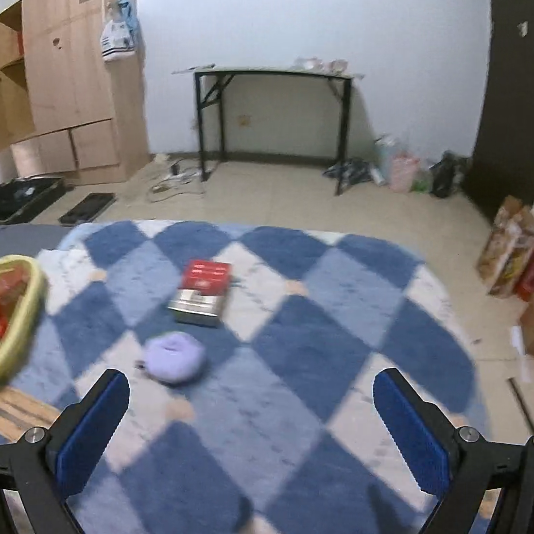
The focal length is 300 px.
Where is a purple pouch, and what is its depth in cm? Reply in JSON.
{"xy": [175, 357], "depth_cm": 29.5}
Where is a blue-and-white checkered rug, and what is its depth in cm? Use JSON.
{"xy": [295, 341], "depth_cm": 33.1}
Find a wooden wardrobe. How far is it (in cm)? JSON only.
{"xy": [71, 79], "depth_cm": 132.7}
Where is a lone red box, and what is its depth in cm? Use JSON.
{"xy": [204, 287], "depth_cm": 36.9}
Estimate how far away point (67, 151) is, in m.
1.690
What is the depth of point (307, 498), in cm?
21.2
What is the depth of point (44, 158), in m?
1.741
